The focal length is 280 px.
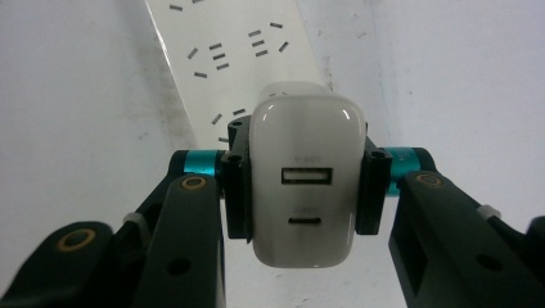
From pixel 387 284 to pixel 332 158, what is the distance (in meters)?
0.179

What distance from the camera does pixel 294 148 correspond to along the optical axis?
0.280 feet

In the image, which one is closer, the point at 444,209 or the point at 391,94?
the point at 444,209

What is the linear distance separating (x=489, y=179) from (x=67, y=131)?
1.039ft

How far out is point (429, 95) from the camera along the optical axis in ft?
0.695

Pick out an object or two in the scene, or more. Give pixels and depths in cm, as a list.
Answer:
- white USB charger (306, 186): 8.9 cm

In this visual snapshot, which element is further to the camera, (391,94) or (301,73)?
(391,94)

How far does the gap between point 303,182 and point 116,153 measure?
0.162 m

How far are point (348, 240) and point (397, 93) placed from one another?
0.503 feet

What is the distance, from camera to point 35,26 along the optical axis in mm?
188

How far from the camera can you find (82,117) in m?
0.193

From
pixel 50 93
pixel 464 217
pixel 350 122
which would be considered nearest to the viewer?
pixel 464 217

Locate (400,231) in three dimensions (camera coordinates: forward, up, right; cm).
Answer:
(7.8, -2.2, 3.6)

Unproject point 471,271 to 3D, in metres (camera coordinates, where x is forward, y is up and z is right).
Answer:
(0.049, -0.021, 0.035)

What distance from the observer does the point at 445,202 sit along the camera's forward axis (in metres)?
0.068

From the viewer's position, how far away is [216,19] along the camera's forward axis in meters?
0.169

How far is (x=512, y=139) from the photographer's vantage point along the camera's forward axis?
0.718 ft

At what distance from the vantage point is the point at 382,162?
3.40 inches
